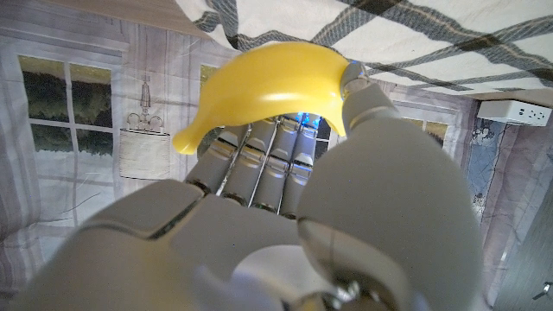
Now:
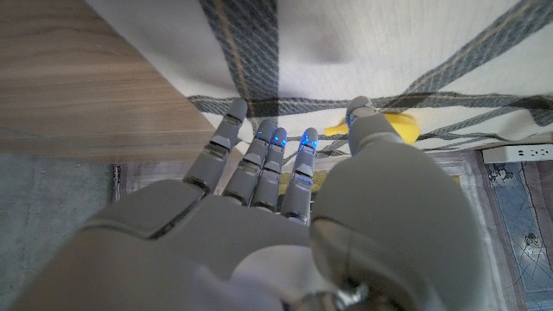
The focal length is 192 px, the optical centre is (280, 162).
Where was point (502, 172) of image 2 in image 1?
[485, 130]
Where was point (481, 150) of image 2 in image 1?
[481, 101]
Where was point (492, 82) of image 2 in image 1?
out of view
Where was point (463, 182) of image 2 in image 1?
[448, 134]
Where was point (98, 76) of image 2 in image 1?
out of view
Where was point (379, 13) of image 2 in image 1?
out of view
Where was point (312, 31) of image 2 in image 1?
out of view
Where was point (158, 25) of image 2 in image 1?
out of view
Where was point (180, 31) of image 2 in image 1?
out of view
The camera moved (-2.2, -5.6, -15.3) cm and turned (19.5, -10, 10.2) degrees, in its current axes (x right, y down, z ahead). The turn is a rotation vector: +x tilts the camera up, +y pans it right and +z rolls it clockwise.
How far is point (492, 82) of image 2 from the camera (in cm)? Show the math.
Same point in image 1: out of view, so can't triangulate
Depth by eye ≈ 19.1 cm
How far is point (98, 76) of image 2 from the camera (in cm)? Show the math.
Same point in image 1: out of view, so can't triangulate
Depth by eye ≈ 17.0 cm
